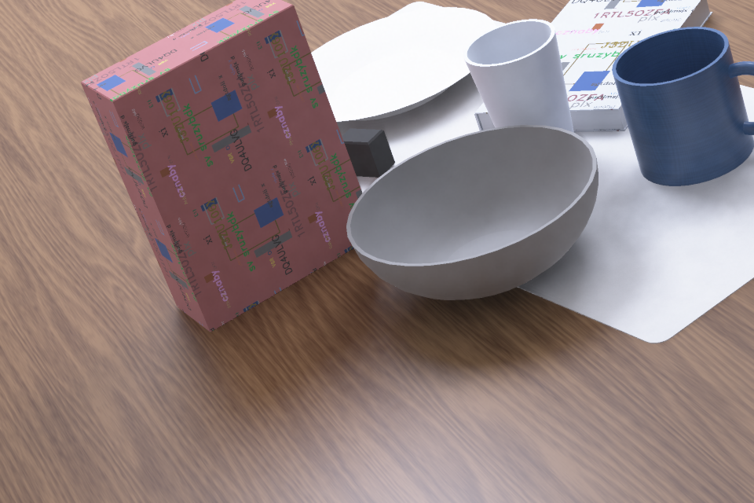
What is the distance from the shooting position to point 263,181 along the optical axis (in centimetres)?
154.2

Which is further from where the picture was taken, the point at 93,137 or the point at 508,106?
the point at 93,137

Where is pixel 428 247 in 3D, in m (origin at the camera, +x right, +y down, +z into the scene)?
(0.039, -0.003, 1.543)

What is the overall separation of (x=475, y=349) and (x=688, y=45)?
30.8 centimetres

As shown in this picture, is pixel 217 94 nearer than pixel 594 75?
Yes

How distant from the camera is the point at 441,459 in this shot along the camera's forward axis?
1.322 metres

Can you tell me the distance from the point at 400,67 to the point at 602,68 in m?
0.237

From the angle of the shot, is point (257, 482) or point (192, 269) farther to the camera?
point (192, 269)

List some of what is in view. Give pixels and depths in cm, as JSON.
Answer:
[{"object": "cup", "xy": [520, 75], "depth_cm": 154.3}, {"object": "plate", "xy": [397, 61], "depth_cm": 186.6}]

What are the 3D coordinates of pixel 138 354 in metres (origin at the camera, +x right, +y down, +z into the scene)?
(-0.182, 0.079, 1.564)

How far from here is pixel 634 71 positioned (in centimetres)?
155.2

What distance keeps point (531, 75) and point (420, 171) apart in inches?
4.40

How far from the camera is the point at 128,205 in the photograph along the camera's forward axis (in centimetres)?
179.7

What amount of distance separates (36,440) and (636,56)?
0.533 meters

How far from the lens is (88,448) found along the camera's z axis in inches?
57.89

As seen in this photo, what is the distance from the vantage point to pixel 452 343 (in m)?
1.437

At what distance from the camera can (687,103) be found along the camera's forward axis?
1.484m

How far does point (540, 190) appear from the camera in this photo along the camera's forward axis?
1.542 meters
